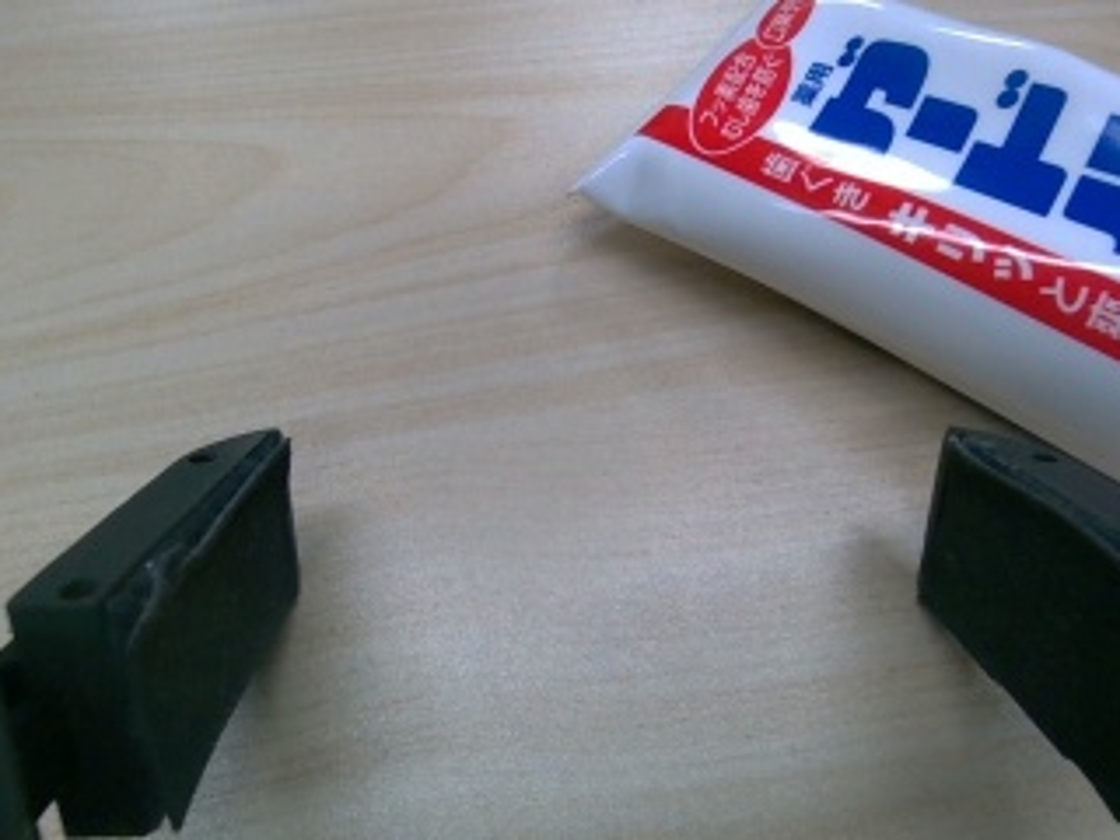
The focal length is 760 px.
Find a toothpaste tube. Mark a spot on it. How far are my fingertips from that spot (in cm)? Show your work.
Where the fingertips would meet: pixel (600, 470), depth ≈ 11.4 cm
Toothpaste tube: pixel (974, 197), depth ≈ 9.7 cm
Forward = object depth - fingertip depth = 9.7 - 11.4 = -1.7 cm
Right of the fingertips ≈ 4.7 cm
Down from the fingertips ≈ -3.6 cm
Total distance = sqrt(forward^2 + right^2 + down^2) = sqrt((-1.7)^2 + 4.7^2 + (-3.6)^2) = 6.2 cm
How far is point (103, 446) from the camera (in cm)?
11.3
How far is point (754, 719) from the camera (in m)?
0.095
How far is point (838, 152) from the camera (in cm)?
10.6
